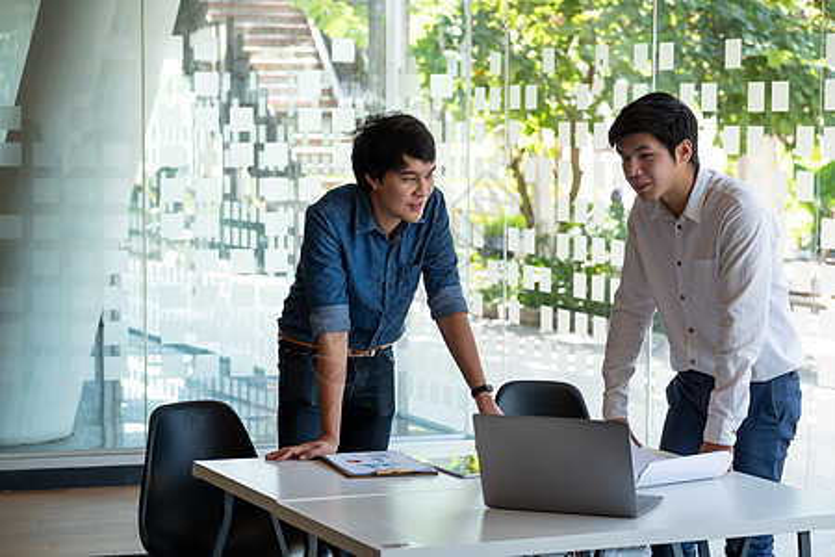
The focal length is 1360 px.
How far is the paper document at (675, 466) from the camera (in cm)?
315.8
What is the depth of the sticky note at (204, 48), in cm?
669.1
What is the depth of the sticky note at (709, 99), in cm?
654.7
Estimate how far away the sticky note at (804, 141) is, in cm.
616.4
